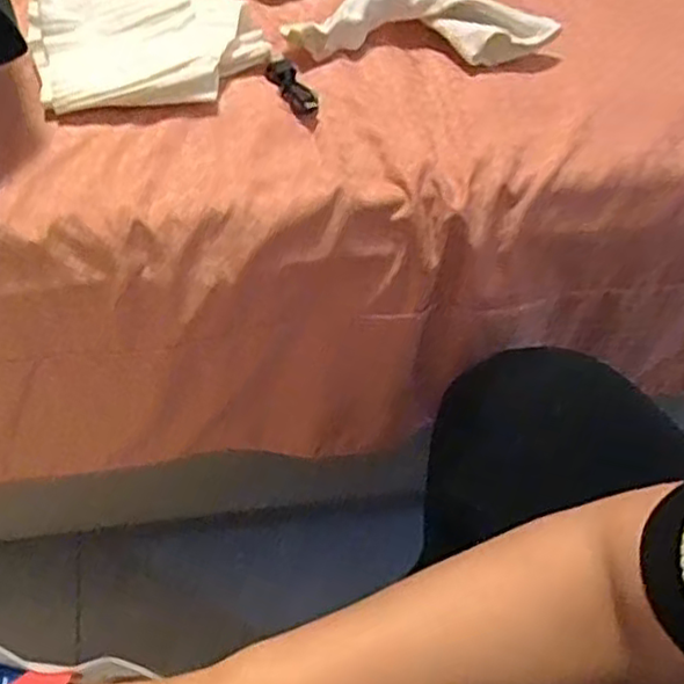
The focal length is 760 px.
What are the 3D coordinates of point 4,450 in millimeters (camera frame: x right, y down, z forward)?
(-258, 83, 554)

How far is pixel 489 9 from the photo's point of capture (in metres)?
0.578

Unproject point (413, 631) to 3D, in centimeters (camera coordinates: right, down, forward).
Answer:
(3.2, 13.4, 35.1)

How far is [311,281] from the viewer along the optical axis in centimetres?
52.3

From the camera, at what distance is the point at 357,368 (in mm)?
577

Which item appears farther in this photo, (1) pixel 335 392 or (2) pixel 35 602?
(2) pixel 35 602

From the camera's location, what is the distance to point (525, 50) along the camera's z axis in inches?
22.66

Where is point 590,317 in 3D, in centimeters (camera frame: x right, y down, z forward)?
(18.8, -1.8, 61.0)

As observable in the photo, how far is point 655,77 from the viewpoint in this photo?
59.1 cm

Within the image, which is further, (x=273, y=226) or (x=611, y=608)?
(x=273, y=226)

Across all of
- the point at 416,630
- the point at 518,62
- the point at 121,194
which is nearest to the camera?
the point at 416,630

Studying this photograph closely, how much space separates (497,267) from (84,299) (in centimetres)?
28.1

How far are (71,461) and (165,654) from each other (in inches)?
14.53

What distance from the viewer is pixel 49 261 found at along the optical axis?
470 millimetres

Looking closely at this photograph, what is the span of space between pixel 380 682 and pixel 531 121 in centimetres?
37.9

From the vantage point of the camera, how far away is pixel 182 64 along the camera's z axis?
1.647ft

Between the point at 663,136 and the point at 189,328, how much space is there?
349 mm

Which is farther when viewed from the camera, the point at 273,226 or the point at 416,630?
the point at 273,226

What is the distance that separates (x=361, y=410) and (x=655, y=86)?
0.315m

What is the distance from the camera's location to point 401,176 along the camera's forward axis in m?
0.510

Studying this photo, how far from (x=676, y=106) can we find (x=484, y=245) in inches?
6.93

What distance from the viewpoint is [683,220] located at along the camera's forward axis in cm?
56.4

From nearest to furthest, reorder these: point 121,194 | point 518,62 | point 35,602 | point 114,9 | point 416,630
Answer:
point 416,630, point 121,194, point 114,9, point 518,62, point 35,602
